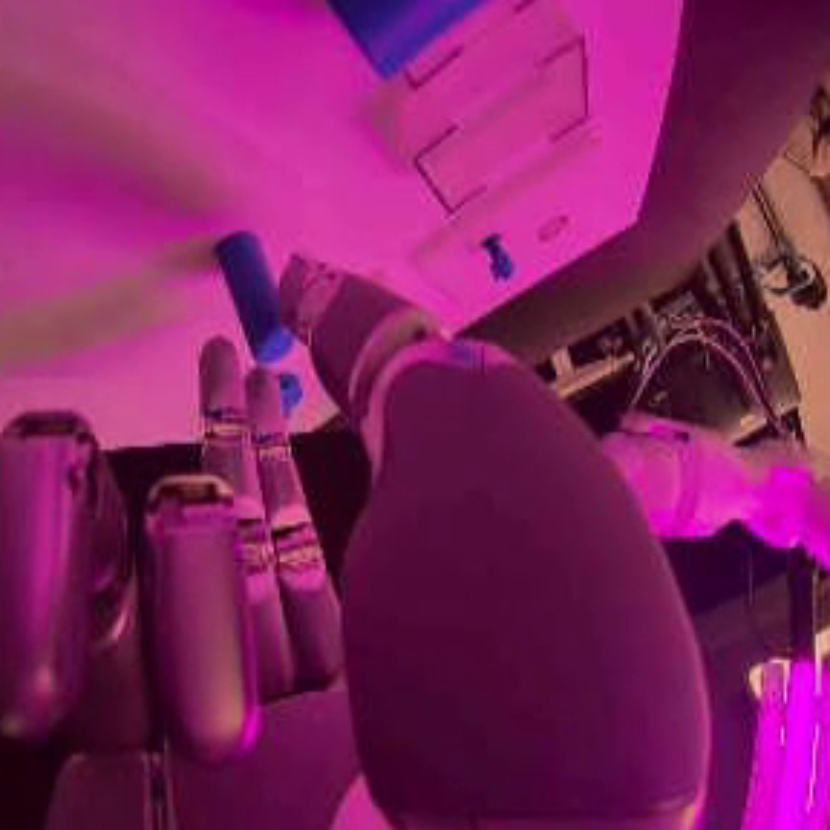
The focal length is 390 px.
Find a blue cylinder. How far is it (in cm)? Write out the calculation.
Pixel: (243, 266)
Opposite edges: (233, 234), (278, 359)
Size in pixels = √((278 − 233)² + (359 − 234)²) = 133 px
Actual size ≈ 4.2 cm
Depth = focal length × actual size ÷ size in pixels = 390 × 4.2 ÷ 133 = 12.3 cm
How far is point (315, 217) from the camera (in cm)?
14.8
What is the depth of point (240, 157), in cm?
10.7
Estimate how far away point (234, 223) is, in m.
0.130
